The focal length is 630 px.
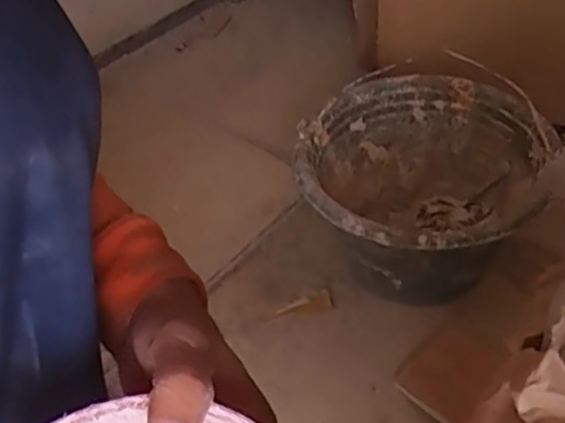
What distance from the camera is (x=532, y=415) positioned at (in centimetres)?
16.8

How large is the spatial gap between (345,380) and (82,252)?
39.9cm

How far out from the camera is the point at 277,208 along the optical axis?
0.797 metres

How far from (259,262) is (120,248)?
39.1 cm

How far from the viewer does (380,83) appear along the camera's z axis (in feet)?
2.315

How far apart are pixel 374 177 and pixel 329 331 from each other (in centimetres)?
19.7

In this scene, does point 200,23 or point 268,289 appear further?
point 200,23

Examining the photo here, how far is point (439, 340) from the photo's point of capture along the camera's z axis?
611mm

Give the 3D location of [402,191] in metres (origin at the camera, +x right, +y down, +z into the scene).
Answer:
(0.146, -0.024, 0.758)

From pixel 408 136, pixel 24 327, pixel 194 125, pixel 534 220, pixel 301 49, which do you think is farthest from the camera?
pixel 301 49

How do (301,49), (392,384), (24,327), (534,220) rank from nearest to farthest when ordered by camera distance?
(24,327)
(392,384)
(534,220)
(301,49)

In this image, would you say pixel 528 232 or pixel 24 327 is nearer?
pixel 24 327

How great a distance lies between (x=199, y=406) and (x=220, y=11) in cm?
105.9

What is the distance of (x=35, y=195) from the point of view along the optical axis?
254 mm

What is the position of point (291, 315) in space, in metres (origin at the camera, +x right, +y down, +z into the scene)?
(0.009, 0.111, 0.678)

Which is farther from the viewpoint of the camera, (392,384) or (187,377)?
(392,384)

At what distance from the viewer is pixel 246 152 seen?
2.950 feet

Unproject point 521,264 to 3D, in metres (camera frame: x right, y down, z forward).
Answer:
(0.267, 0.059, 0.695)

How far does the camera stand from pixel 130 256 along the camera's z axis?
347 millimetres

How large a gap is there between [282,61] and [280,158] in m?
0.330

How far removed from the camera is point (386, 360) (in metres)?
0.625

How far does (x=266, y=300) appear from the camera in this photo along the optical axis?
695mm

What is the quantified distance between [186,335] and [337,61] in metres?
0.862
